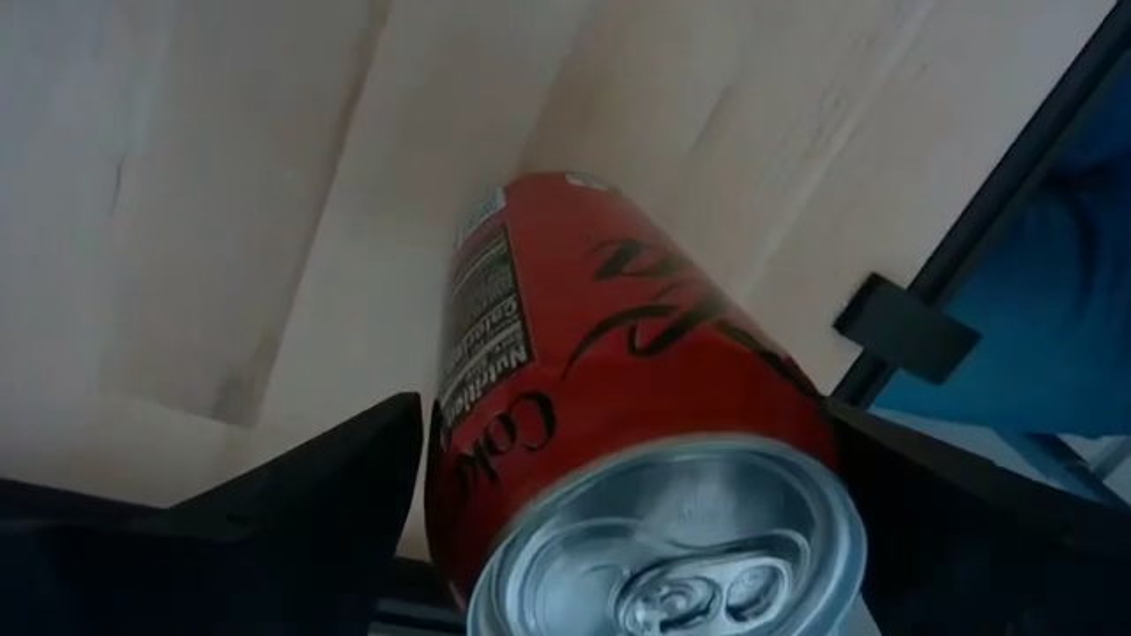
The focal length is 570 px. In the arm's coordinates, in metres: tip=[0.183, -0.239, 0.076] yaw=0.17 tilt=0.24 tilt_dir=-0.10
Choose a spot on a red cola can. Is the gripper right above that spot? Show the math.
Red cola can: pixel (617, 407)
Spot straight below the gripper: (622, 423)
Error right in the image ≈ -0.010 m
Error up in the image ≈ 0.023 m
Image right, in the arm's axes = (cos(yaw), sin(yaw)) = (cos(0.17), sin(0.17)) = (0.986, 0.169)
Image up, in the arm's axes = (-sin(yaw), cos(yaw)) = (-0.169, 0.986)
Move = error right × image right + error up × image up = -0.010 × (0.986, 0.169) + 0.023 × (-0.169, 0.986) = (-0.014, 0.021) m
New position = tip + move = (0.183, -0.239) + (-0.014, 0.021) = (0.169, -0.218) m
Distance to move = √((-0.014)² + 0.021²) = 0.025 m
Lined up (within 0.02 m)? 0.025 ≥ 0.02, so no
